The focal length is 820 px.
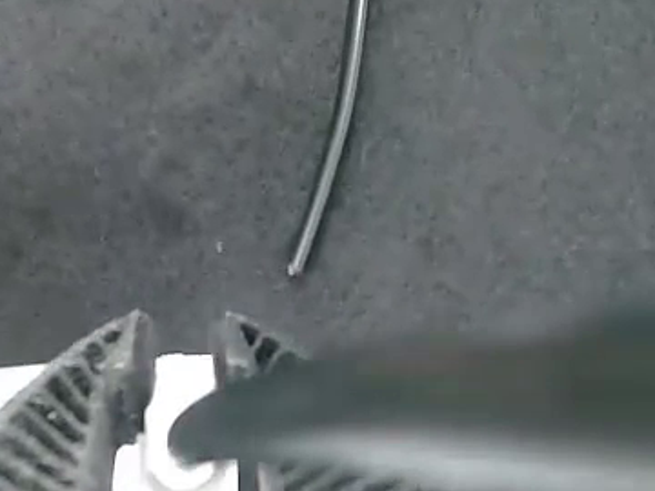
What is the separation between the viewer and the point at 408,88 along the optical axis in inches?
7.05

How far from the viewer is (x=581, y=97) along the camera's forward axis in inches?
7.19

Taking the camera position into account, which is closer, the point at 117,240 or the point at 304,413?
the point at 304,413

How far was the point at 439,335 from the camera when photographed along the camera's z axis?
0.557ft

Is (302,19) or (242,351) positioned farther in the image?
(302,19)

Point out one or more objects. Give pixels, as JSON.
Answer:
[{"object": "small white plug", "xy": [168, 464]}]

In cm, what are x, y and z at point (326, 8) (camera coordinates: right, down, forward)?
(0.0, -5.2, 18.0)

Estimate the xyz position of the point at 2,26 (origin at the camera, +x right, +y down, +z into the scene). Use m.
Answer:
(-0.070, -0.047, 0.172)

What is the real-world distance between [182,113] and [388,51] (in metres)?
0.05

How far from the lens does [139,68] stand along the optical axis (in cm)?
17.3

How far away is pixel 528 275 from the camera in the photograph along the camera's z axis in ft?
0.57

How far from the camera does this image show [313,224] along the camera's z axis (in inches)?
6.64

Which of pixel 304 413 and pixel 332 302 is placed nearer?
pixel 304 413

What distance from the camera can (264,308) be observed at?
0.17 meters

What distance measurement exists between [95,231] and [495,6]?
0.326ft

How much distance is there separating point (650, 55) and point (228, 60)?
0.09m

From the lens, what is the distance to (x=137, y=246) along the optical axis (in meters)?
0.17

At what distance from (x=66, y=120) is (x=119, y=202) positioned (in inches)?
0.84
